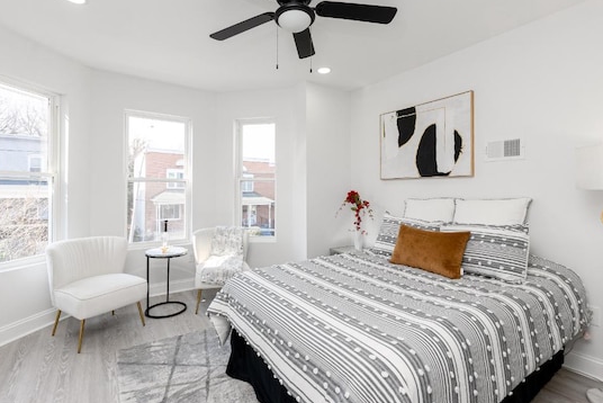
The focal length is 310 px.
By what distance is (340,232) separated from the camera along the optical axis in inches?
162

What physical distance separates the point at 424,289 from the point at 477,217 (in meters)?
1.04

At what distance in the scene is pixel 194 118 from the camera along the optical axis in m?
4.11

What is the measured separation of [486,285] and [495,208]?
83cm

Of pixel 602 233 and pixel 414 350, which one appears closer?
pixel 414 350

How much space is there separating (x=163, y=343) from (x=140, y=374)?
440mm

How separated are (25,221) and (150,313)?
151 centimetres

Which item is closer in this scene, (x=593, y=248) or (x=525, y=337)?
(x=525, y=337)

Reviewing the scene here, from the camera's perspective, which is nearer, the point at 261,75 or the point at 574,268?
the point at 574,268

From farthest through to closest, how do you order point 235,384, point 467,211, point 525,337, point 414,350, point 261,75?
point 261,75
point 467,211
point 235,384
point 525,337
point 414,350

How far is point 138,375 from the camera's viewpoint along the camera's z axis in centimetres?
227

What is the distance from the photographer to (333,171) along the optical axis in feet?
13.2

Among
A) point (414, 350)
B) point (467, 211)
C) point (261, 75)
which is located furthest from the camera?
point (261, 75)

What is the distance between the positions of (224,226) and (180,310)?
3.51 feet

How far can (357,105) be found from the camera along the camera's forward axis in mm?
4080

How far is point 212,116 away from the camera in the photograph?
13.9 ft

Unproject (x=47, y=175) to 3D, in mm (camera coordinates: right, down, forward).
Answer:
(-2575, -274, 3090)

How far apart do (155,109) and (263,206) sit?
1849 millimetres

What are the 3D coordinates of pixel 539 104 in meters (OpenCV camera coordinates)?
(1.90, -0.78, 2.47)

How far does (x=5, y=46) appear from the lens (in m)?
2.57

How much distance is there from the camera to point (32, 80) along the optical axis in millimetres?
2808

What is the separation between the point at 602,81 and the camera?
2.16 metres

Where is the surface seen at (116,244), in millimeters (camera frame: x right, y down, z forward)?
(-1975, 455, 3291)
